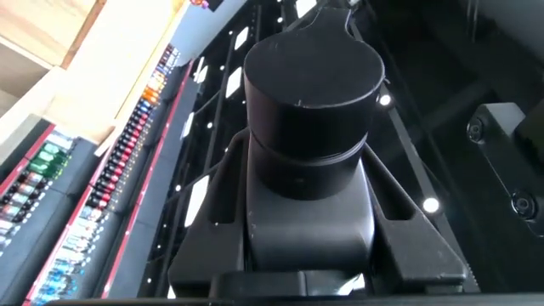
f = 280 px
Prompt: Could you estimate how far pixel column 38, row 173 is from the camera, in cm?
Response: Pixel column 38, row 173 sits about 222.9 cm away.

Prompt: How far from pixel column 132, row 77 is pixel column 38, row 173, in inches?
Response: approx 78.9 in

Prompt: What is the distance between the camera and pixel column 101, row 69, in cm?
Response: Roughly 84.7 cm from the viewpoint.

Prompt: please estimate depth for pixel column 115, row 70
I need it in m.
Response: Roughly 0.881 m.

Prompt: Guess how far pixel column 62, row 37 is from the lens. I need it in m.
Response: 0.602 m from the camera.

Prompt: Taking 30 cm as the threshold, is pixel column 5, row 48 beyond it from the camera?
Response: Yes.

